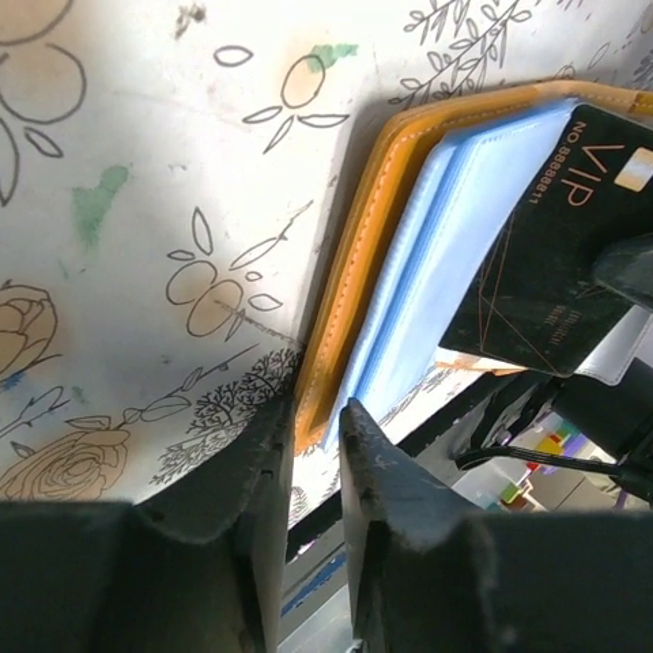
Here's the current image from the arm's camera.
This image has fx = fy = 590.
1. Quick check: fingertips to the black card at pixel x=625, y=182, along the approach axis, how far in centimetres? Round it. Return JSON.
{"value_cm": 5}
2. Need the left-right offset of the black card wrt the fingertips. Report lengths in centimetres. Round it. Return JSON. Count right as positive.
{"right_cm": 9}
